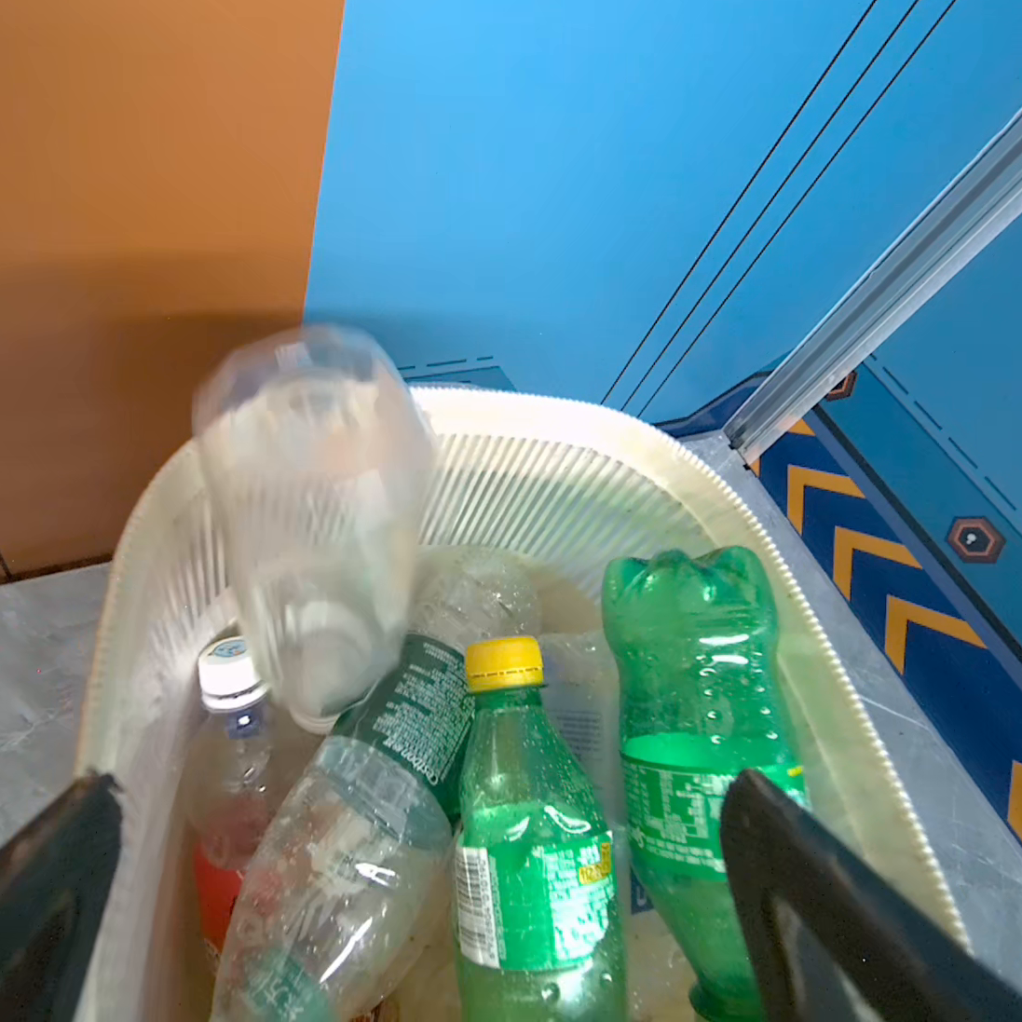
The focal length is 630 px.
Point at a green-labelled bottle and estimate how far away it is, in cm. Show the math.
Location: (541, 934)
Opposite edges: (458, 835), (609, 827)
Apparent size = sqrt((609 - 458)^2 + (835 - 827)^2) = 151 px
Physical size ≈ 4.8 cm
Distance = focal length * physical size / apparent size = 630 * 4.8 / 151 = 20.0 cm
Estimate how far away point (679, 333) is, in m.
0.577
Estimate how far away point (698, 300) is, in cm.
54.7
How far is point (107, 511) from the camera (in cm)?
45.9
